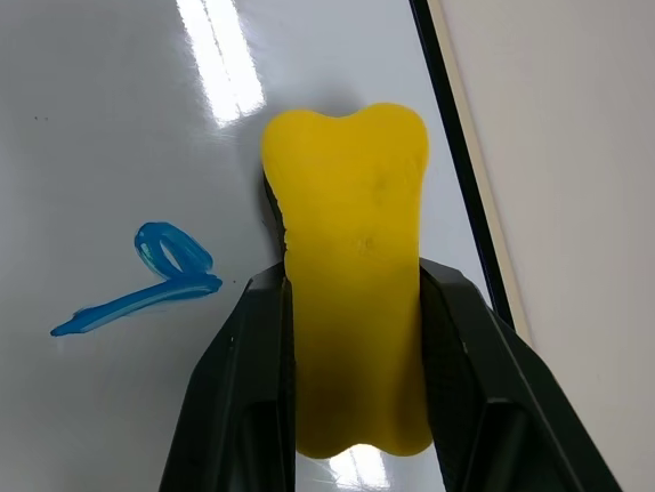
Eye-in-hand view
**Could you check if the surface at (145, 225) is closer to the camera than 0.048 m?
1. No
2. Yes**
1. No

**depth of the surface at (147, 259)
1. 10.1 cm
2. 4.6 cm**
1. 10.1 cm

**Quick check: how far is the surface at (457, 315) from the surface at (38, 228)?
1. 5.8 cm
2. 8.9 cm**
2. 8.9 cm

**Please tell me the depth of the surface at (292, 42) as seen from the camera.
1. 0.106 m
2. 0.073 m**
1. 0.106 m

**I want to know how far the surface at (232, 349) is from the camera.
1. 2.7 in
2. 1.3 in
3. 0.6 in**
1. 2.7 in

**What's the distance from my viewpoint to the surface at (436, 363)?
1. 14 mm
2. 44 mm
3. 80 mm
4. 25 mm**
3. 80 mm

